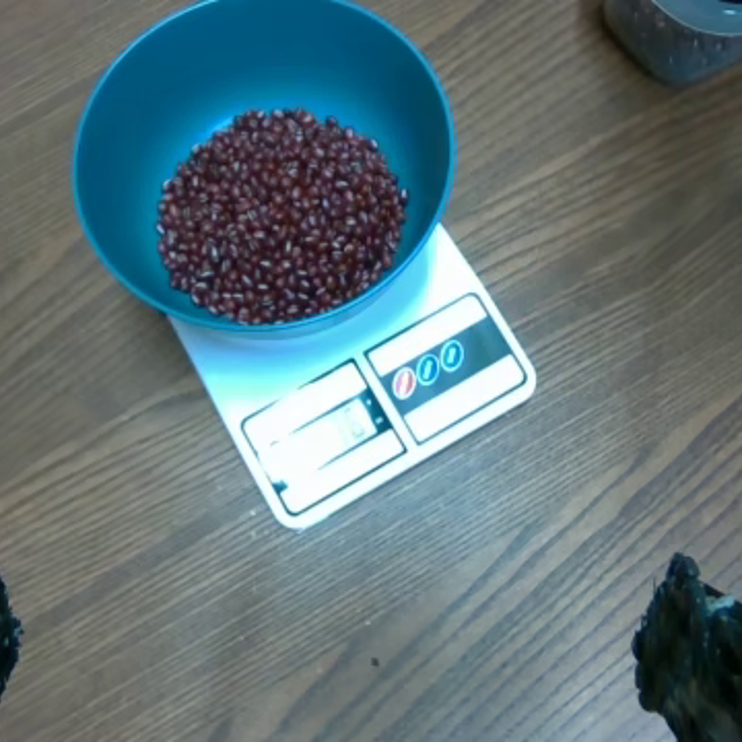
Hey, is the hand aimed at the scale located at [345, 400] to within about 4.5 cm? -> Nope
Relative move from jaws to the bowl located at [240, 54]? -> 5.0 cm to the left, 6.8 cm up and 29.7 cm forward, gripper frame.
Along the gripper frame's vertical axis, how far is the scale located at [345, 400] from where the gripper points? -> The TCP, moving up or down in the end effector's frame to center on the scale located at [345, 400], needs to go 9.1 cm down.
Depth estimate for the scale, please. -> It's roughly 34.2 cm from the lens.
